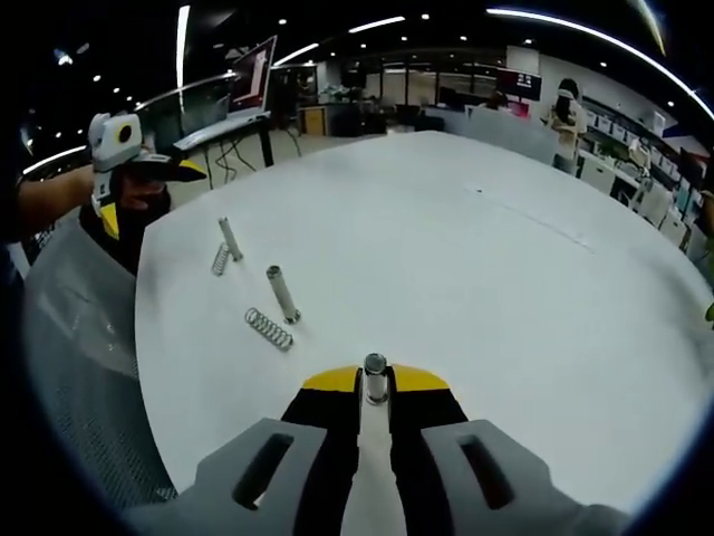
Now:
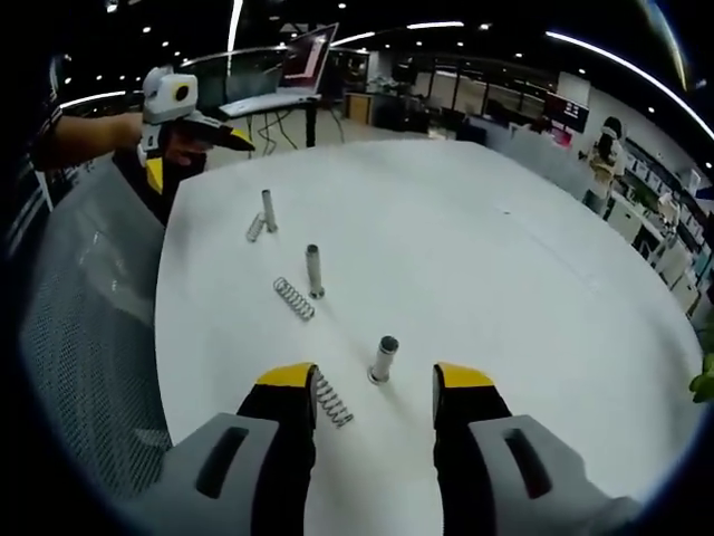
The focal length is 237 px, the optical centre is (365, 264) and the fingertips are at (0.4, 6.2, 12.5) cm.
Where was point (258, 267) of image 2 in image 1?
[228, 301]
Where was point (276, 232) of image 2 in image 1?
[242, 261]
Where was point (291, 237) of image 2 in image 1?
[256, 263]
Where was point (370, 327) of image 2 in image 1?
[355, 344]
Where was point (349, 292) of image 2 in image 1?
[326, 309]
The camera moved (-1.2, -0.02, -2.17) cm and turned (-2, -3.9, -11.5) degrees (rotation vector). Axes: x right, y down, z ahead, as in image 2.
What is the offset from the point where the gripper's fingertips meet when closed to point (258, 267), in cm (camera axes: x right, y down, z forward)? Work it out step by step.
In image 1: (228, 301)
Lens distortion: too large to triangulate
Depth ≈ 25.1 cm
Right of the camera ≈ -12.2 cm
Down from the camera ≈ 0.3 cm
From the fingertips = (right, down, depth) − fingertips = (-12.2, 0.3, 25.1) − (0.4, 6.2, 12.5) = (-12.6, -5.9, 12.6) cm
Between the fingers? no
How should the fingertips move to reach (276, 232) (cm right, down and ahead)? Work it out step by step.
In image 1: (242, 261)
Lens distortion: too large to triangulate
Depth ≈ 30.0 cm
Right of the camera ≈ -12.0 cm
Down from the camera ≈ -4.3 cm
From the fingertips = (right, down, depth) − fingertips = (-12.0, -4.3, 30.0) − (0.4, 6.2, 12.5) = (-12.4, -10.5, 17.5) cm
Between the fingers? no
